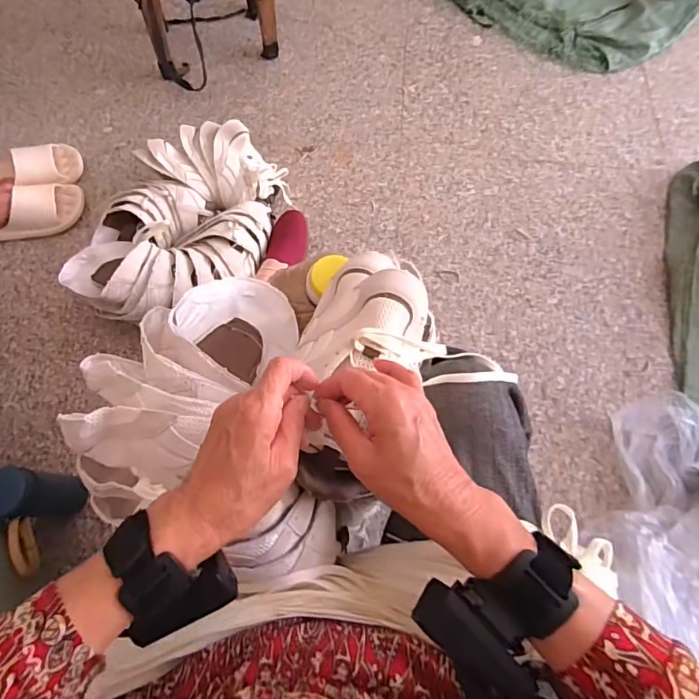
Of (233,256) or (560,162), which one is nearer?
(233,256)

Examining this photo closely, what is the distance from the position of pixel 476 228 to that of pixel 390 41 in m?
0.60

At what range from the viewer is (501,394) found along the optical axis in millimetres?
468

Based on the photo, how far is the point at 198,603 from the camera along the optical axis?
331 mm

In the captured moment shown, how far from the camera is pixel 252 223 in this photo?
87.6 centimetres

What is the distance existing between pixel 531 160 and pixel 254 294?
838 millimetres

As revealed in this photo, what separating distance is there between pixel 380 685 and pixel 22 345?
85.5 centimetres

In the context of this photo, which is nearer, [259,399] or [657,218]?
[259,399]

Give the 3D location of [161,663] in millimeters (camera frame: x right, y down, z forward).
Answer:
(-158, 252, 412)

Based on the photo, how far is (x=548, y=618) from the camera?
30.3 centimetres

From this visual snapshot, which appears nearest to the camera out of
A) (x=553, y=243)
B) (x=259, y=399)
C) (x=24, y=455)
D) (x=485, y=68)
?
(x=259, y=399)

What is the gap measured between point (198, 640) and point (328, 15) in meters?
1.41

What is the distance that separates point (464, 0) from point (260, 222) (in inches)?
37.51

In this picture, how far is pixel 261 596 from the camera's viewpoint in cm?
43.2

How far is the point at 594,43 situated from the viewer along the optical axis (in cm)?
122.5

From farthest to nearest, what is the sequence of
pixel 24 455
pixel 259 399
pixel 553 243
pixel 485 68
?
pixel 485 68 → pixel 553 243 → pixel 24 455 → pixel 259 399

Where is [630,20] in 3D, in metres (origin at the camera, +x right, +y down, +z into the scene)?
(0.741, -0.887, 1.265)

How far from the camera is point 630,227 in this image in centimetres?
109.3

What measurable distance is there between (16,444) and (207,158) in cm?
64.1

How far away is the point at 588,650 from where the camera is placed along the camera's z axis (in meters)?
0.30

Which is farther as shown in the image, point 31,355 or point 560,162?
point 560,162

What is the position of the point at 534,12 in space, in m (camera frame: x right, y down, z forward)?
(0.493, -0.915, 1.242)

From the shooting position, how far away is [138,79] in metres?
1.08
